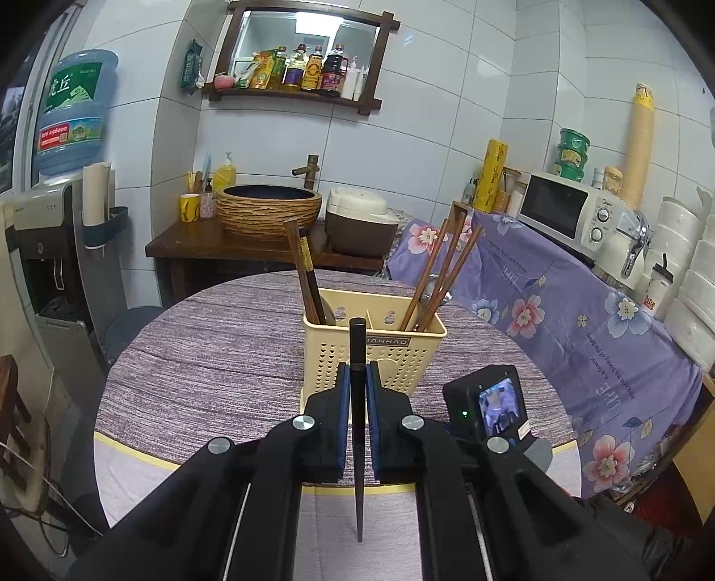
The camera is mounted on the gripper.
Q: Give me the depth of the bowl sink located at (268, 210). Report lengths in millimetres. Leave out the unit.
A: 743
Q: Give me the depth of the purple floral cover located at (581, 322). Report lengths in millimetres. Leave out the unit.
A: 594
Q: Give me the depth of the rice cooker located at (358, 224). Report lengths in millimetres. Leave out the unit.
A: 766
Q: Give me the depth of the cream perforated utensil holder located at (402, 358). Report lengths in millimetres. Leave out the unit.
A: 270
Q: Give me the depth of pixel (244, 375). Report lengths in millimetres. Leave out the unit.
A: 353
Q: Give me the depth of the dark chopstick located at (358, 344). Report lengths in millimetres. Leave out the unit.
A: 115
